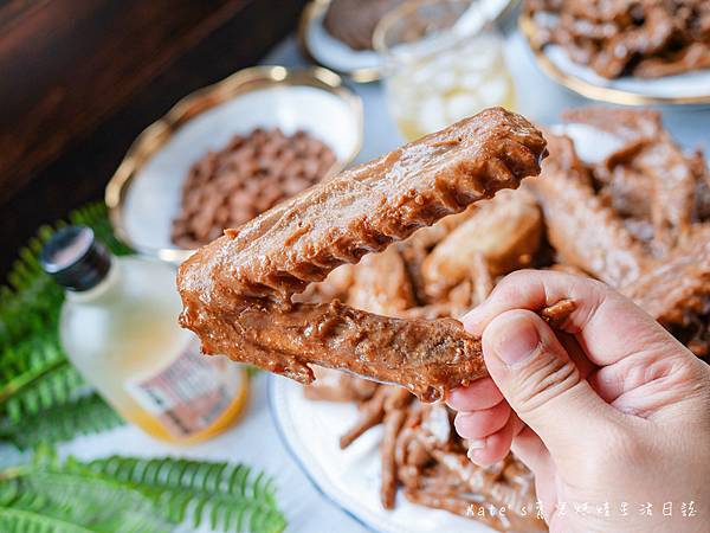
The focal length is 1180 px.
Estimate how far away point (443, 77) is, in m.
0.681
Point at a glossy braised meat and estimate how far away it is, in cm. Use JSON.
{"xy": [341, 236], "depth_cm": 38.5}
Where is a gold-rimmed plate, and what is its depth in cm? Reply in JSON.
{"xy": [212, 130], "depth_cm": 75.0}
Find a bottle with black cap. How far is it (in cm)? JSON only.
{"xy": [140, 340], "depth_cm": 56.2}
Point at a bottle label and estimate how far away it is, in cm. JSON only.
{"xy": [188, 391], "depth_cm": 57.3}
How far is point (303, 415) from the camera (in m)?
0.542
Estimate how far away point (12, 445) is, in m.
0.627
